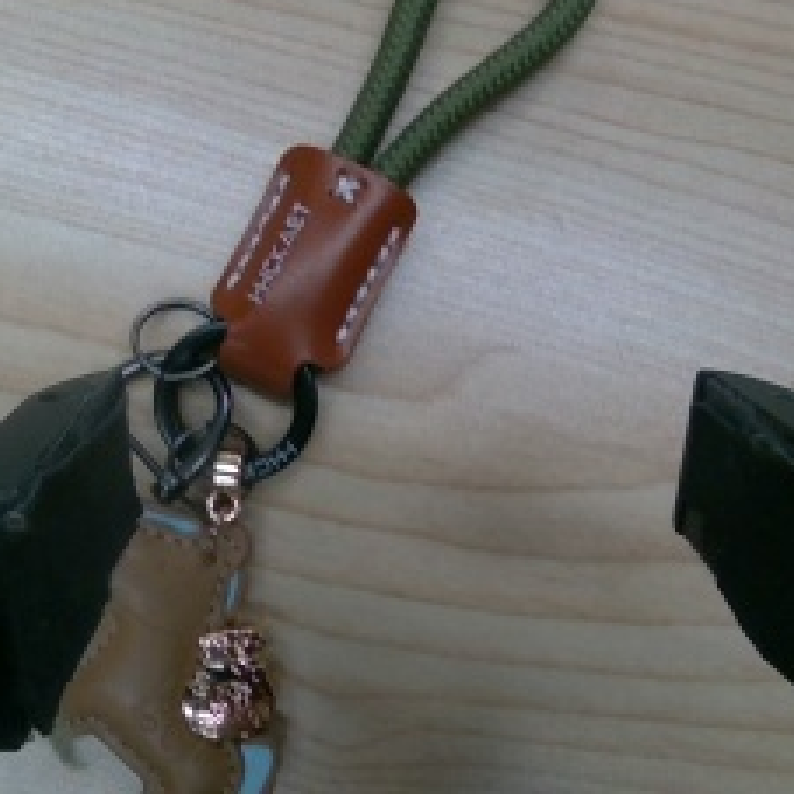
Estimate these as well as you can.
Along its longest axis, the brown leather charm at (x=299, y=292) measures 4 cm.
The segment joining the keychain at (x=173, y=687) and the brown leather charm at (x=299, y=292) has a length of 7 cm.
